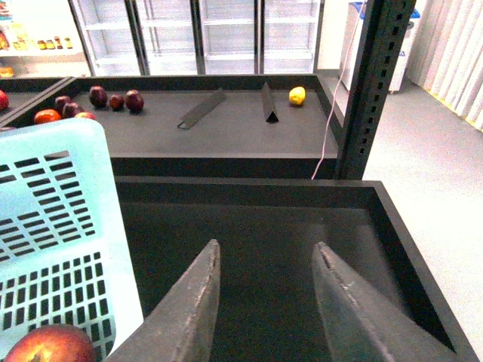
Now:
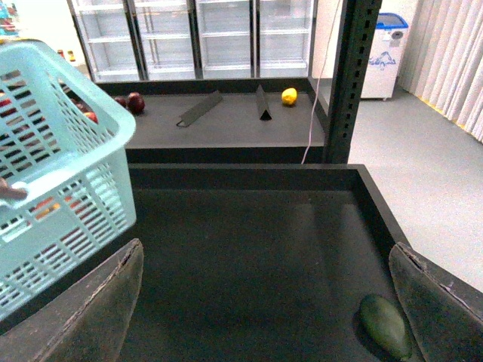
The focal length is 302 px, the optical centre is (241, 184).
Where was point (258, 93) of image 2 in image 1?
[264, 92]
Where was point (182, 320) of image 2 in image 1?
out of view
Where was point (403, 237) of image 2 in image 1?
[428, 272]
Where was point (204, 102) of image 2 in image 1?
[206, 101]
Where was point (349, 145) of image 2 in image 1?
[365, 161]
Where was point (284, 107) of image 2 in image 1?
[291, 107]
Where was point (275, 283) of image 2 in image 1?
[287, 323]
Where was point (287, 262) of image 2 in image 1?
[299, 295]
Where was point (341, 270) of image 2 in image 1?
hidden
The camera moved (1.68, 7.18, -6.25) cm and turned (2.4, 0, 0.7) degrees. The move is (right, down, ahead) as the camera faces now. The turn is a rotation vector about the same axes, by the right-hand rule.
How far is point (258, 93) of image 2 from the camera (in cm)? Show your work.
In image 1: (264, 92)
Lens distortion: small
Without the rotation = (264, 92) rotated by (-2.4, 0, -0.7) degrees = (263, 105)
Parallax in y = 105 - 93 = 12 px
Pixels from centre = 105 - 184 = -79 px
Depth = (focal length · move down - pixels from centre · move ahead) / parallax = (302 · 7.18 - (-79) · (-6.25)) / 12 = (2168.36 - 493.75) / 12 = 1674.61 / 12 = 139.6 cm
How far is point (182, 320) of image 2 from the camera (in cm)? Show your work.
In image 1: out of view, so can't triangulate
Depth ≈ 50.6 cm
